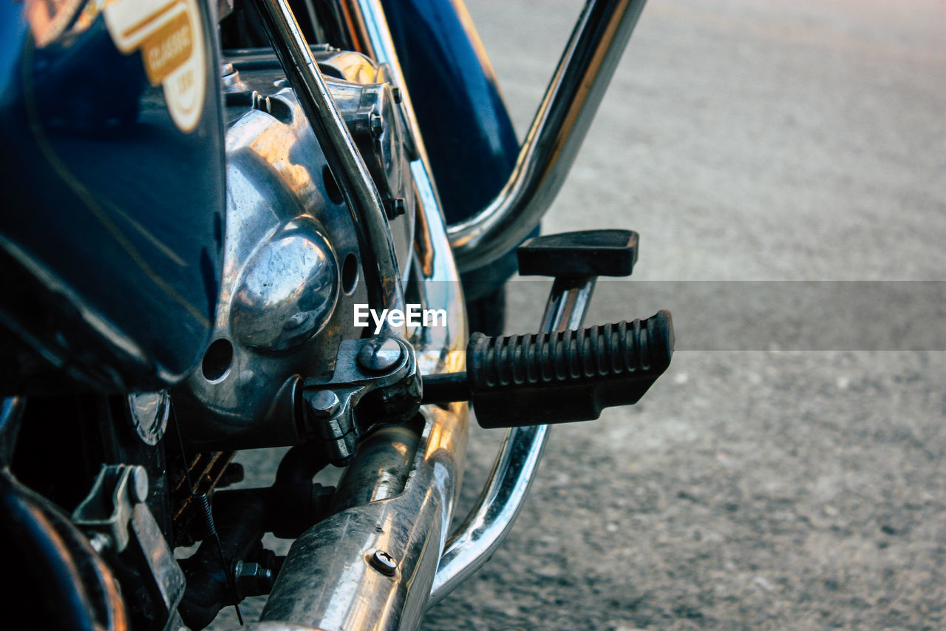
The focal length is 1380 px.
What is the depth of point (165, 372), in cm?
59.7
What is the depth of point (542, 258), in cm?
92.2
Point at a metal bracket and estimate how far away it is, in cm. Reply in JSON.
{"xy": [132, 532], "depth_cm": 59.4}
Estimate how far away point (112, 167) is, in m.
0.559
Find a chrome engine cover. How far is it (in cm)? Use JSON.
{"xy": [290, 248], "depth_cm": 72.2}
